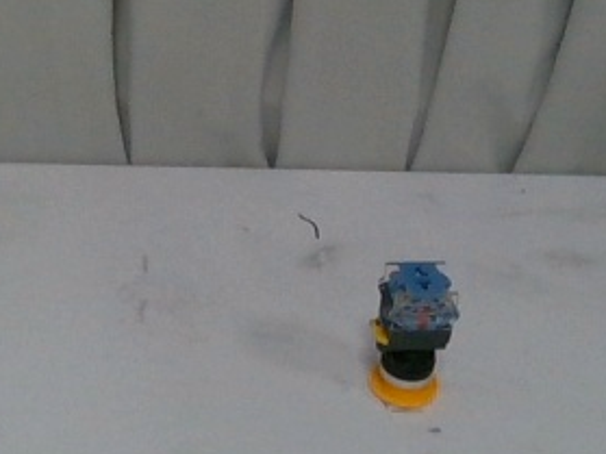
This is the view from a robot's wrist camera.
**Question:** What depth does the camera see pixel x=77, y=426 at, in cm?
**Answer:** Approximately 44.4 centimeters

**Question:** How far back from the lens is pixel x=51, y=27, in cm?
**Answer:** Approximately 59.9 centimeters

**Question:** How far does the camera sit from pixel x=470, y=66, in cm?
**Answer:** Approximately 64.7 centimeters

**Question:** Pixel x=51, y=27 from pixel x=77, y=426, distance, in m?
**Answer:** Approximately 0.296 meters

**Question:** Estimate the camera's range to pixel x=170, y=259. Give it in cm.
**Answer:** Approximately 58.2 centimeters

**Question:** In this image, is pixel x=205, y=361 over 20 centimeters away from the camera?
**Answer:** Yes

